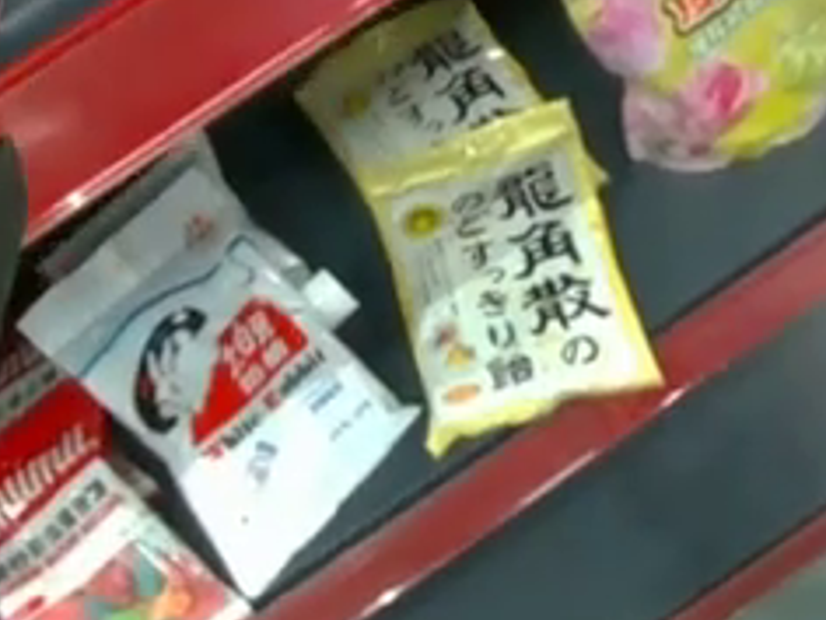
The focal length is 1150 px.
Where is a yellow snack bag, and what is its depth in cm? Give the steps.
Position in the image: (516, 271)
Endpoints: (405, 306), (612, 240)
Span in the image = √((612 - 405)² + (306 - 240)²) = 217 px
Actual span ≈ 12.3 cm
Distance = focal length · actual span / span in the image = 1150 · 12.3 / 217 = 65.2 cm
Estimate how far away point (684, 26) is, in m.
0.595
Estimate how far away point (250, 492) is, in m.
0.634
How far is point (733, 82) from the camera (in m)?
0.625
